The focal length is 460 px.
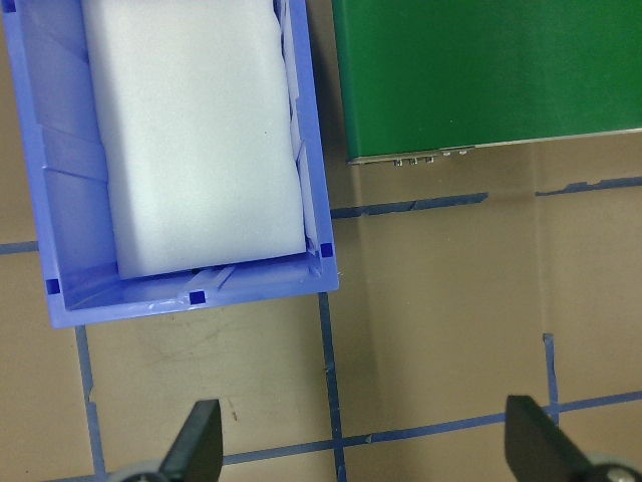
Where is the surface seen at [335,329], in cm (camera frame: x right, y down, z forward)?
(1.1, 9.2, 48.1)

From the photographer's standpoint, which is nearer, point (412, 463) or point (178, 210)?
point (178, 210)

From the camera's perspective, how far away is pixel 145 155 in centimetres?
41.7

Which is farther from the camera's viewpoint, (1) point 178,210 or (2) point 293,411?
(2) point 293,411

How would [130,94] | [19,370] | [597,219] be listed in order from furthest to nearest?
[597,219]
[19,370]
[130,94]

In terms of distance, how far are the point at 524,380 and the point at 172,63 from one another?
0.48 metres

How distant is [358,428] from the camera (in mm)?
490

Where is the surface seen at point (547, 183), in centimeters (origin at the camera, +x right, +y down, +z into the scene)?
(23.5, -6.1, 49.0)

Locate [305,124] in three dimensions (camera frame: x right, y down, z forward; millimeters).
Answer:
(-14, -83, 328)

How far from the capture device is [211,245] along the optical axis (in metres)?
0.42

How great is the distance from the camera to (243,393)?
477 millimetres

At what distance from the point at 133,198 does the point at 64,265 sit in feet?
0.34

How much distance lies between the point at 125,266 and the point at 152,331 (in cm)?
8.2

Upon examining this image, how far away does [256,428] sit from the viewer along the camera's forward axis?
48.0cm

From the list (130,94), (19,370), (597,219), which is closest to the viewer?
(130,94)

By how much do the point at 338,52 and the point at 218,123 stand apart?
4.88 inches

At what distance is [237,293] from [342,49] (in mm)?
226

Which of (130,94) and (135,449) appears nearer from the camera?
(130,94)

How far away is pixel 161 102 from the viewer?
0.41 metres

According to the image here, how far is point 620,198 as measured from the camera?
498mm

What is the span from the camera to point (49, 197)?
0.32m

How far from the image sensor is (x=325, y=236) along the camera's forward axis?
33.1cm

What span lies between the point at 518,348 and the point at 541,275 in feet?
0.27
